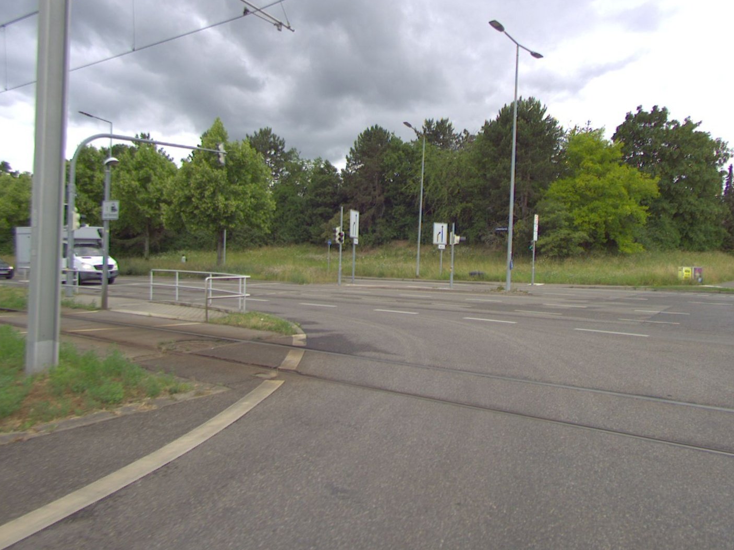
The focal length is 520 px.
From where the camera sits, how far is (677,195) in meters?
54.3

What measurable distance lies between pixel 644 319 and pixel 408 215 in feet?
148

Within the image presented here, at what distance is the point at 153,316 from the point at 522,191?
134 feet

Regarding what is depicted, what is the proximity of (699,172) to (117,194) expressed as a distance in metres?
56.1

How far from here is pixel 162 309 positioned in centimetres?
1561

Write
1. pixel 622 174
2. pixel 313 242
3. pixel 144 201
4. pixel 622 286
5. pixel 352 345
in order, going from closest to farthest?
pixel 352 345 → pixel 622 286 → pixel 144 201 → pixel 622 174 → pixel 313 242

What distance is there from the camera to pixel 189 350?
30.4 feet

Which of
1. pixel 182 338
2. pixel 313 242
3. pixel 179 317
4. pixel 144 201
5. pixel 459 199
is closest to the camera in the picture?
pixel 182 338

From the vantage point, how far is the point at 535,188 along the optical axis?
56833mm

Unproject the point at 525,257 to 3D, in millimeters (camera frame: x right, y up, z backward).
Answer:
(14416, 1551, -46955)

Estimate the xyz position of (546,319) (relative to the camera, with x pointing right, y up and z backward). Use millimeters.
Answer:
(4893, -1156, -14120)

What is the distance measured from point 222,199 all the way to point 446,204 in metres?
28.2

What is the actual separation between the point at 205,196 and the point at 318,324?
22.5 m

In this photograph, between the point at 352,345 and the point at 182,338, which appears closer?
the point at 352,345

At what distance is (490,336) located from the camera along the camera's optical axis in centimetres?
1064

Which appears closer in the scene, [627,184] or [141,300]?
[141,300]

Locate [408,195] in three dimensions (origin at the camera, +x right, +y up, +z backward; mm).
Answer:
(4307, 7910, -52916)

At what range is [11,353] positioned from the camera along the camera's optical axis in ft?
23.6

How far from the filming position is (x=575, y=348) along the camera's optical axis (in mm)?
9268

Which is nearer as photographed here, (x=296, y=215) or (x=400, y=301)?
(x=400, y=301)

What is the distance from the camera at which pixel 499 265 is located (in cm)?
4469

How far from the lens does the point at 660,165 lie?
54183 millimetres

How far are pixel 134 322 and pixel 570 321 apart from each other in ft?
36.3
